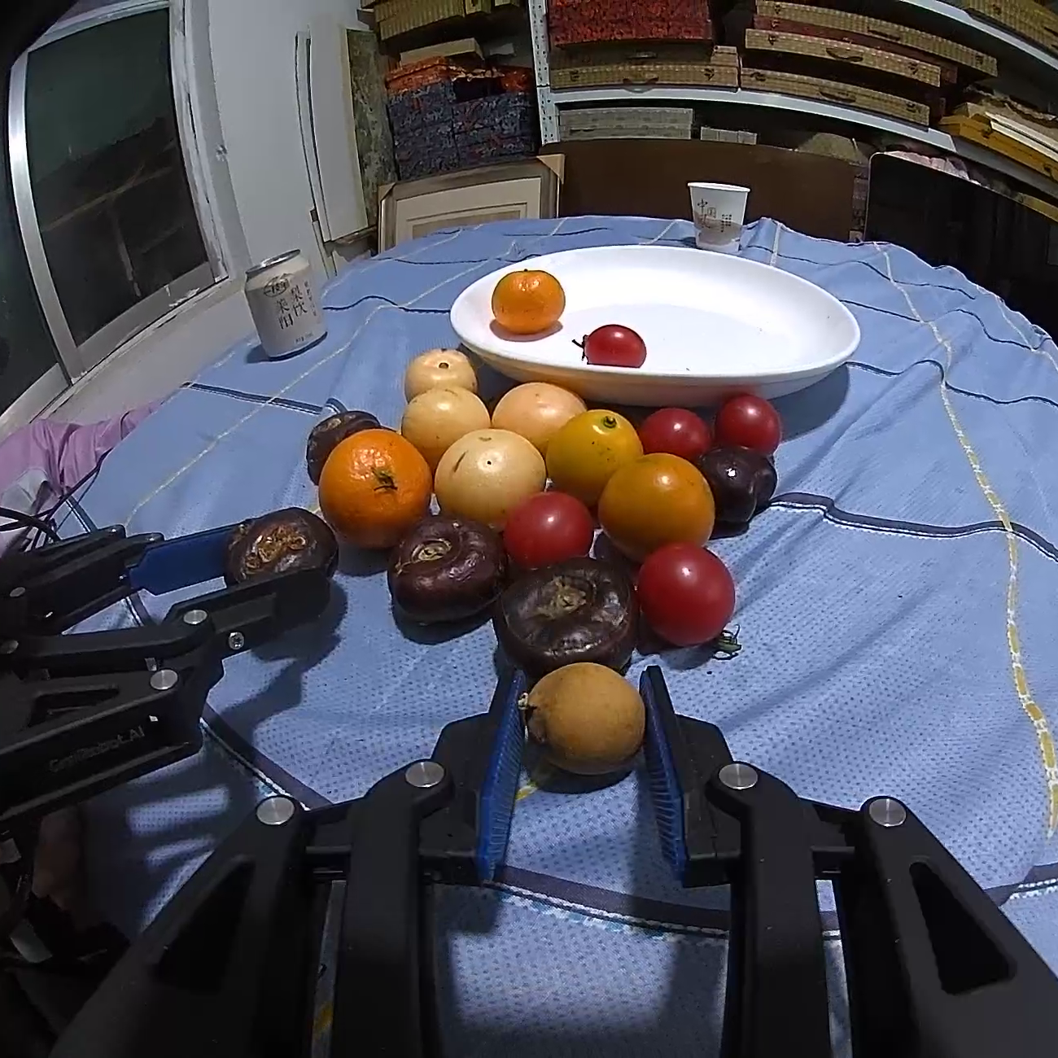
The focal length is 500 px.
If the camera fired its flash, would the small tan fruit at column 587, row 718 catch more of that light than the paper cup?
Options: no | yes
yes
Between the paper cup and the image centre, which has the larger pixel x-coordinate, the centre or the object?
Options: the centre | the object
the object
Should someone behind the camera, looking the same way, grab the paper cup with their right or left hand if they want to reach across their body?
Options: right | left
left
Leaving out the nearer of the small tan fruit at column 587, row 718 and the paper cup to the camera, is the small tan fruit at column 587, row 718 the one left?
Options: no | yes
no
